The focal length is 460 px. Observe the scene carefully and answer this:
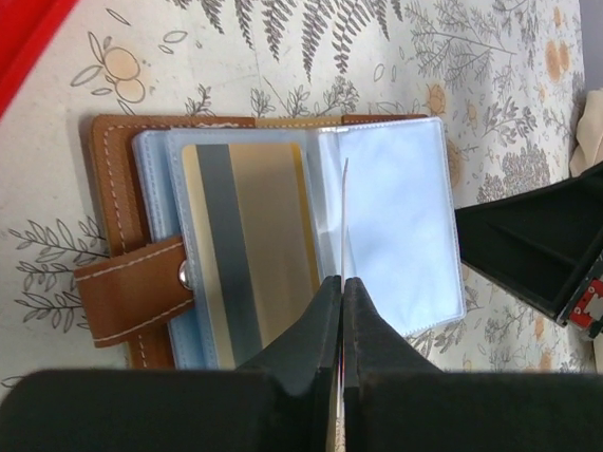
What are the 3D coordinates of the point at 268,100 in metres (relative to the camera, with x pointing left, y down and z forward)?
(0.012, -0.049, 0.179)

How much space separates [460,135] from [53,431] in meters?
0.284

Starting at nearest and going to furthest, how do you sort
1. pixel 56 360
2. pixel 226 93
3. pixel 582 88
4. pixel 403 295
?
pixel 56 360 → pixel 226 93 → pixel 403 295 → pixel 582 88

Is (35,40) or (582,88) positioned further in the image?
(582,88)

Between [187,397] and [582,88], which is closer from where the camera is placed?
[187,397]

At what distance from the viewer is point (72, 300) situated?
130mm

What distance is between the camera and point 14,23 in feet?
0.306

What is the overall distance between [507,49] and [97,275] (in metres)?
0.335

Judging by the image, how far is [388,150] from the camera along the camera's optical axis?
18.8cm

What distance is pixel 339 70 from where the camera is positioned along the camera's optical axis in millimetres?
206

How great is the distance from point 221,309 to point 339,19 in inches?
5.57

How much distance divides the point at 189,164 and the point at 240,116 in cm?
3.5

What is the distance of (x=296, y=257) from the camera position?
0.553 ft

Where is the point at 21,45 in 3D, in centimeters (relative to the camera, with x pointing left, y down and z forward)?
(5.5, -3.5, 9.5)

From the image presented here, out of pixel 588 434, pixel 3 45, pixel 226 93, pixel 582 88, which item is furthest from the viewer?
pixel 582 88

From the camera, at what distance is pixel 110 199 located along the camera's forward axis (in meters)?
0.137

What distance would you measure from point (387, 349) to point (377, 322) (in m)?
0.015

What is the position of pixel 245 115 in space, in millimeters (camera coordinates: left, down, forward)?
(20, -41, 171)

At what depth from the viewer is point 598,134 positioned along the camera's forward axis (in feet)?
1.371

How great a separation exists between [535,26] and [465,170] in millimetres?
200

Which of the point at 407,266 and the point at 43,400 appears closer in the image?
the point at 43,400

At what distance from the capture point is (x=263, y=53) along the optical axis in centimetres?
17.8

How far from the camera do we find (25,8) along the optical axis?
0.311 feet
